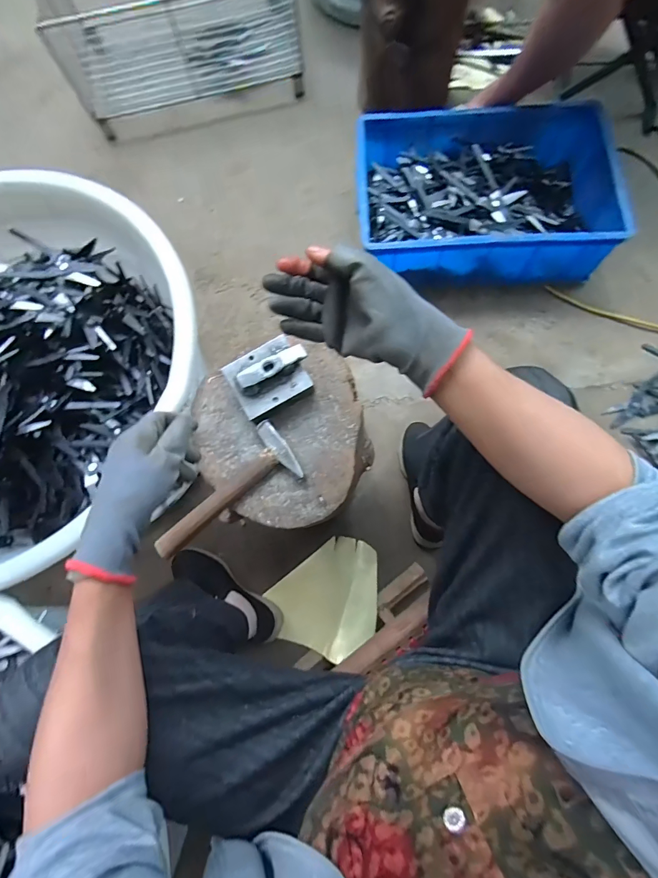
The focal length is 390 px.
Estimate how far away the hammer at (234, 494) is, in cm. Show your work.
Edges: (154, 547), (298, 461)
Physical size across the line of sight ≈ 21.6 cm
Size in the image = sqrt((298 - 154)^2 + (547 - 461)^2) = 168 px
Depth = focal length * physical size / size in the image = 390 * 21.6 / 168 = 50.1 cm
